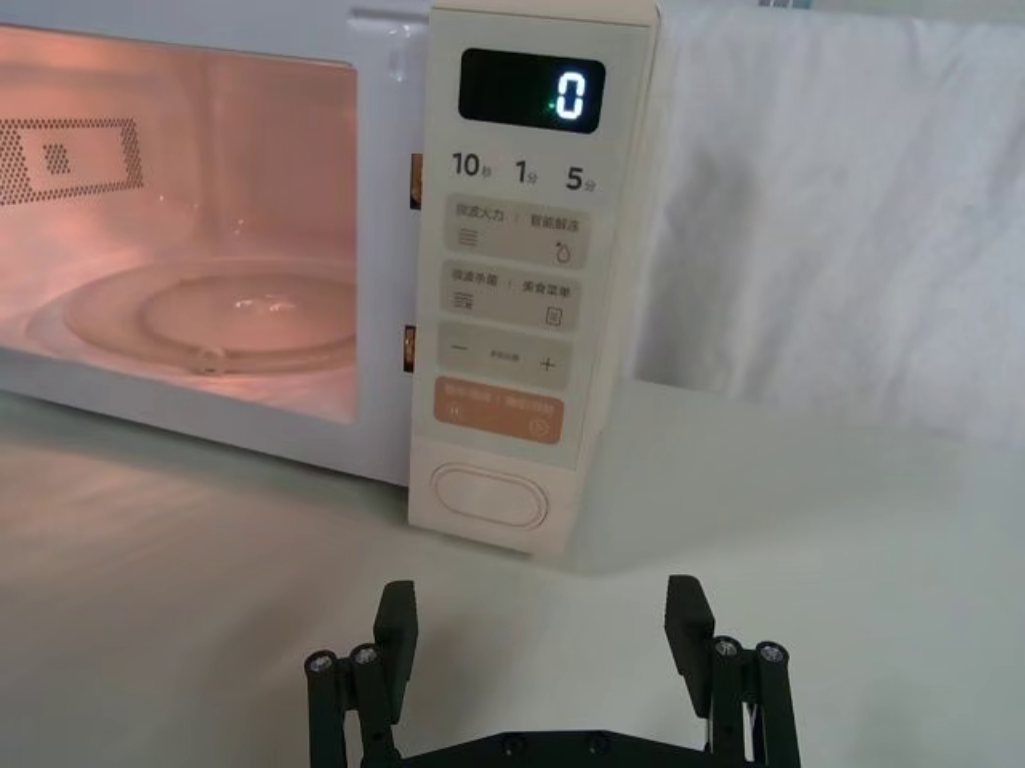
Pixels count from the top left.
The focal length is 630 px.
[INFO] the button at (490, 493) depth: 30.2 centimetres
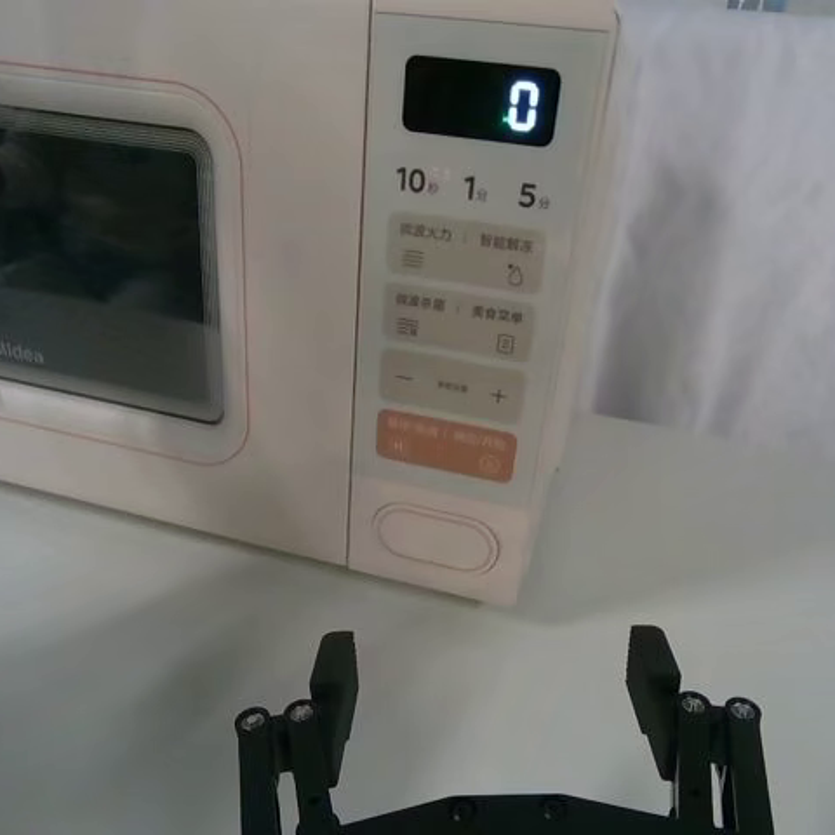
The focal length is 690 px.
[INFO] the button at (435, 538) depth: 30.5 centimetres
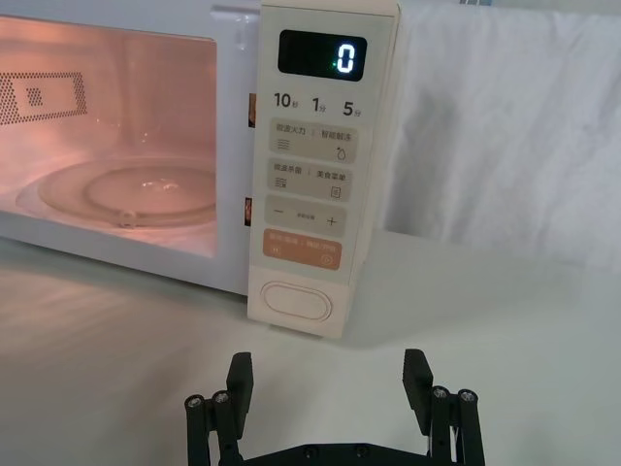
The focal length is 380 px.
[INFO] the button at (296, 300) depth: 30.3 centimetres
